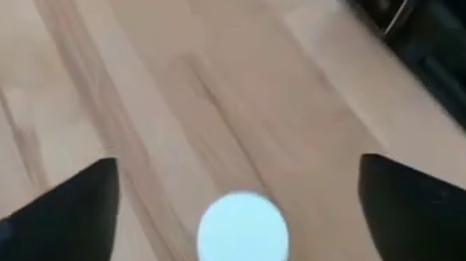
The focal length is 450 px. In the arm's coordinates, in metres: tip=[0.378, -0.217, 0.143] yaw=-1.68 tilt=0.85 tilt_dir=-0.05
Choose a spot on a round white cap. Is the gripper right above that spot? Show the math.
Round white cap: pixel (244, 233)
Spot straight below the gripper: (235, 234)
Error right in the image: about 0.004 m
Error up in the image: about -0.001 m
Image right, in the arm's axes = (cos(yaw), sin(yaw)) = (cos(-1.68), sin(-1.68)) = (-0.109, -0.994)
Image up, in the arm's axes = (-sin(yaw), cos(yaw)) = (0.994, -0.109)
Move = error right * image right + error up * image up = 0.004 * (-0.109, -0.994) + (-0.001) * (0.994, -0.109) = (-0.001, -0.004) m
New position = tip + move = (0.378, -0.217) + (-0.001, -0.004) = (0.377, -0.221) m
Length of the move = sqrt((-0.001)^2 + (-0.004)^2) = 0.004 m
Lined up (within 0.02 m)? 0.004 < 0.02, so yes
